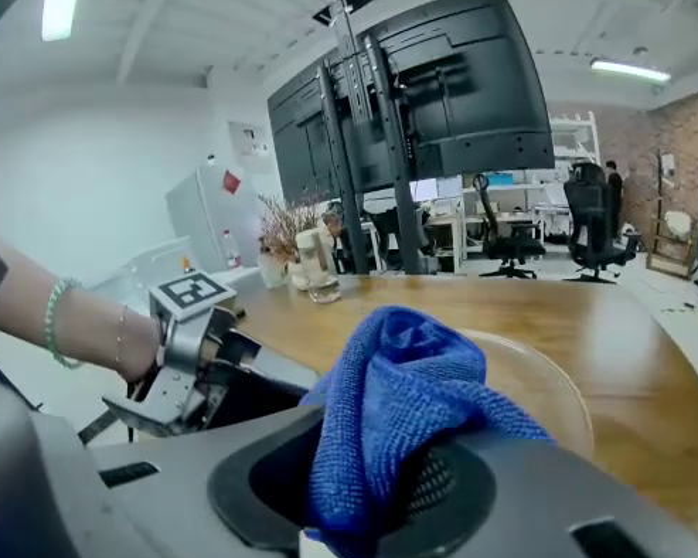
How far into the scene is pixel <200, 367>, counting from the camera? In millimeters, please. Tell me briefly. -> Depth: 138mm.
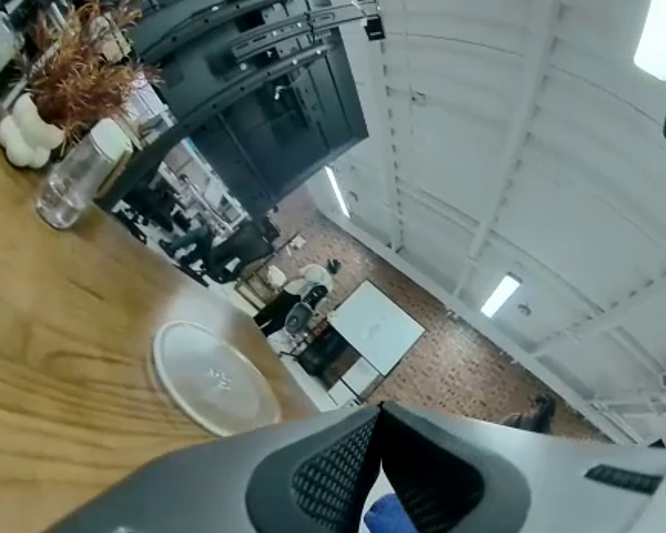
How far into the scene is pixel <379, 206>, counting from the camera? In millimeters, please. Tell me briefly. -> Depth: 3920mm.
